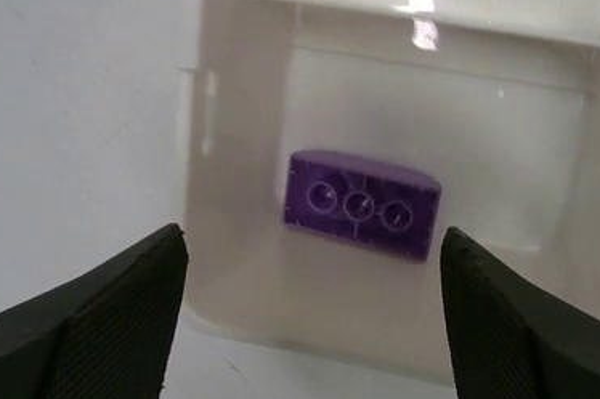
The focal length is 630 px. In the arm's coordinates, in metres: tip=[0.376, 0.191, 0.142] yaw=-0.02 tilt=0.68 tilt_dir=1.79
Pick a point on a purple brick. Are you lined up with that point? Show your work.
Purple brick: pixel (361, 204)
Going straight down, the gripper lands at: (378, 142)
Error right in the picture ≈ -0.004 m
Error up in the picture ≈ -0.022 m
Picture right, in the arm's axes = (cos(yaw), sin(yaw)) = (cos(-0.02), sin(-0.02)) = (1.000, -0.020)
Picture up, in the arm's axes = (-sin(yaw), cos(yaw)) = (0.020, 1.000)
Move = error right · picture right + error up · picture up = -0.004 · (1.000, -0.020) + (-0.022) · (0.020, 1.000) = (-0.004, -0.022) m
Goal = tip + move = (0.376, 0.191) + (-0.004, -0.022) = (0.372, 0.169) m
Length of the move = √((-0.004)² + (-0.022)²) = 0.022 m
Lined up (within 0.02 m)? 0.022 ≥ 0.02, so no
